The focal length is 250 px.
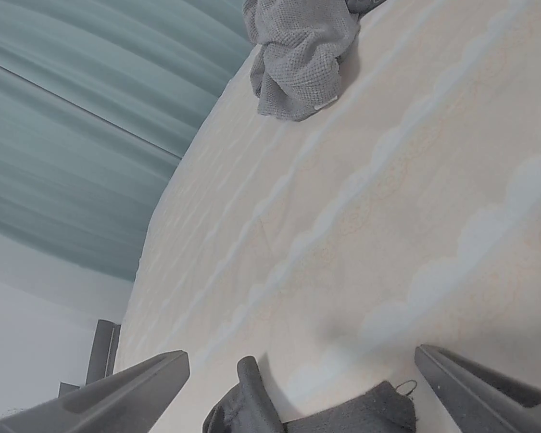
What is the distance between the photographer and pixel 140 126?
140.4 centimetres

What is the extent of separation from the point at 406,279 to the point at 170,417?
0.319m

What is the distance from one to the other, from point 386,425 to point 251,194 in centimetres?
23.6

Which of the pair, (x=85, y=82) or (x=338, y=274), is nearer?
(x=338, y=274)

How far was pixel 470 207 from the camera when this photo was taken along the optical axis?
8.5cm

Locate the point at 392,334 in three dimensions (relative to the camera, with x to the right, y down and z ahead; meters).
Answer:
(0.052, 0.050, 0.092)

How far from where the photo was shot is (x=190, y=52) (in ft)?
3.857

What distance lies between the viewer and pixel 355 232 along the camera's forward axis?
13.3 cm

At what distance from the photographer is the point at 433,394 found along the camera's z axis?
6.7cm

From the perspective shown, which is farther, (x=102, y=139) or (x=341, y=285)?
(x=102, y=139)

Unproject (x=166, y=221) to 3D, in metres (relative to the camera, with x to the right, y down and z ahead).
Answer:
(-0.331, 0.013, 0.769)

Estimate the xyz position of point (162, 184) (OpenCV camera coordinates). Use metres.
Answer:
(-0.765, -0.231, 1.699)

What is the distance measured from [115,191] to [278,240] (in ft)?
6.246

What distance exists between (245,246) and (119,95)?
4.984 feet

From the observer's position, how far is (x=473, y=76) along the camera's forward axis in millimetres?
100

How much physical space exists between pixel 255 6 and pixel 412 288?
0.331 m

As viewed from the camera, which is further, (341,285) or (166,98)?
(166,98)

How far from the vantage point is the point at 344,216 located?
14.5 cm

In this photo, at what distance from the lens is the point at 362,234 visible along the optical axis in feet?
0.421

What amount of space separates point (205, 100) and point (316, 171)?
1.390 m

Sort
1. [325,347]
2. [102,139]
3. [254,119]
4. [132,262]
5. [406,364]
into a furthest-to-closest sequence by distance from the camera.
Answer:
[132,262], [102,139], [254,119], [325,347], [406,364]

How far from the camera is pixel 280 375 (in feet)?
0.438

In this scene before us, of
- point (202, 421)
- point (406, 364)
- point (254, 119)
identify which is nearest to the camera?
point (406, 364)
